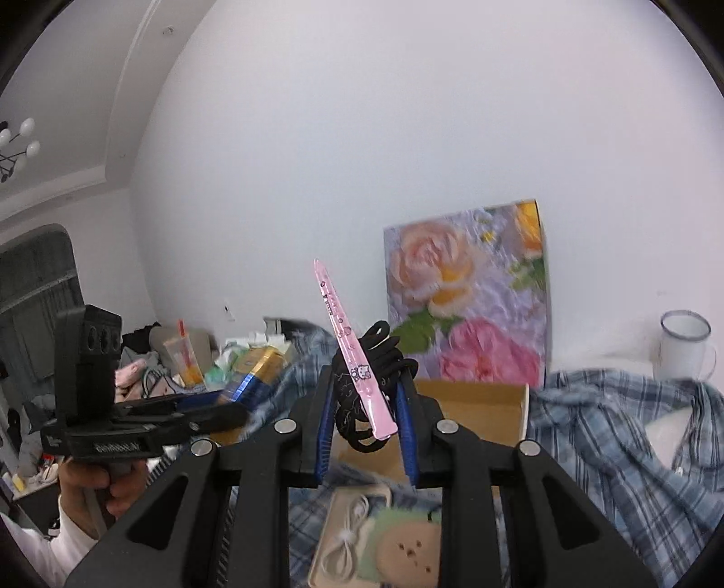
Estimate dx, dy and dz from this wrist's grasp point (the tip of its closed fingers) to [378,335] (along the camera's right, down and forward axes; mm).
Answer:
(7, -20, 3)

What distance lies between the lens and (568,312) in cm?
39.3

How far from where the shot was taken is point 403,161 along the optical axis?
19.69 inches

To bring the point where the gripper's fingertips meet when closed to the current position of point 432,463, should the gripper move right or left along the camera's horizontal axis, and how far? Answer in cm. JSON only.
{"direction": "right", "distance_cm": 1.9}

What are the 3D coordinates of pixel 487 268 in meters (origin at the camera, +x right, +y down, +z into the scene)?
(0.198, -0.052, 0.404)

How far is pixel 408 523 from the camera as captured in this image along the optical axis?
18.9 cm

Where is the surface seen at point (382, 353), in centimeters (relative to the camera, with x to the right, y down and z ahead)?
(0.9, 2.3, 12.2)

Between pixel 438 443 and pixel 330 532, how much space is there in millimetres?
253

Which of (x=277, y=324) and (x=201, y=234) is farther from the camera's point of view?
(x=201, y=234)

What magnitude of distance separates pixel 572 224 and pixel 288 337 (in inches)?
28.39

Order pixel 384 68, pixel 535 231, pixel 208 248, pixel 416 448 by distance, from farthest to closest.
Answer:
pixel 208 248 > pixel 384 68 > pixel 535 231 > pixel 416 448

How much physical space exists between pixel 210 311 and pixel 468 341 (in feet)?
3.98

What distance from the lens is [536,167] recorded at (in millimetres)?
361

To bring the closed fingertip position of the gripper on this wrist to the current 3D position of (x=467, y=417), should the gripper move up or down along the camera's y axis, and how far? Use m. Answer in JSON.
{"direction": "down", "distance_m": 0.127}

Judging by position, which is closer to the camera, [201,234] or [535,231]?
[535,231]

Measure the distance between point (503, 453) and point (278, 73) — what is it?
0.96 meters

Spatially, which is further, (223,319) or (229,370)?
(223,319)

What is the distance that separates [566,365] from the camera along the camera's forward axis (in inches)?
15.72

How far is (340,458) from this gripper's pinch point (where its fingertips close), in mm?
275

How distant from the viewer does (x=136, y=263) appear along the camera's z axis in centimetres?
204.7

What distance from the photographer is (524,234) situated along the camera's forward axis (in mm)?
360

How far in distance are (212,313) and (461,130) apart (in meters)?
1.25

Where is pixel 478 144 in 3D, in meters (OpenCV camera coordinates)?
(0.210, -0.280, 0.408)

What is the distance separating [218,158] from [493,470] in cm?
117.4

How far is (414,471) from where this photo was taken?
6.7cm

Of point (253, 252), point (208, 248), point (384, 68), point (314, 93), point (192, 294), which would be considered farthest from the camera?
point (192, 294)

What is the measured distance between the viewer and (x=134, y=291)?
1.99 meters
